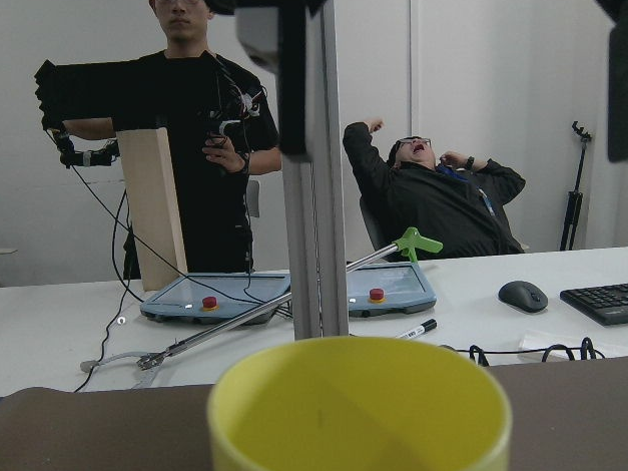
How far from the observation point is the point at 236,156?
135.7cm

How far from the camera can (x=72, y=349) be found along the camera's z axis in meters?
0.90

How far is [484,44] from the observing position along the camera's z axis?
2.29 m

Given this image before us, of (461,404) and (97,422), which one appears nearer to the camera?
(461,404)

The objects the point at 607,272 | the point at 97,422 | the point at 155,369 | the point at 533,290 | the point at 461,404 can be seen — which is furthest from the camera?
the point at 607,272

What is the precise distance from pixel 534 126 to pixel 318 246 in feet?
7.50

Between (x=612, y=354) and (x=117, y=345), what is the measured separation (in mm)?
879

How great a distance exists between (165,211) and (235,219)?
36.9 centimetres

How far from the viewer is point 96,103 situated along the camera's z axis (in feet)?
3.46

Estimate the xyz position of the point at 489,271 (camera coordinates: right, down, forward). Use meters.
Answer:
(0.435, 0.088, 1.154)

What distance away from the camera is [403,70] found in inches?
90.60

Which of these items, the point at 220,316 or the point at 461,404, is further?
the point at 220,316

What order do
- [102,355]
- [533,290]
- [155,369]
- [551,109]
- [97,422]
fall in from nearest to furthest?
1. [97,422]
2. [155,369]
3. [102,355]
4. [533,290]
5. [551,109]

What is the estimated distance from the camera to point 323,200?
0.49 meters

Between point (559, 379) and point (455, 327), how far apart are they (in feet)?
1.13

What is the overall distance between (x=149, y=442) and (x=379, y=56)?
2.16 metres

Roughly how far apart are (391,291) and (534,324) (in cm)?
28.3

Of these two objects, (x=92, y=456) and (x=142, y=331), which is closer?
(x=92, y=456)

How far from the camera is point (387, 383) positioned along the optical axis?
0.445 feet

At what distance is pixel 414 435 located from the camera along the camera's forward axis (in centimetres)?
13.0

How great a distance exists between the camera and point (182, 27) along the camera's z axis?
1.37 metres

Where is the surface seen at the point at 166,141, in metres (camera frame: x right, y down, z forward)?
(-0.360, -0.229, 1.141)

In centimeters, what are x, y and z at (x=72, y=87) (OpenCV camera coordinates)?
(-54.1, -33.1, 104.4)
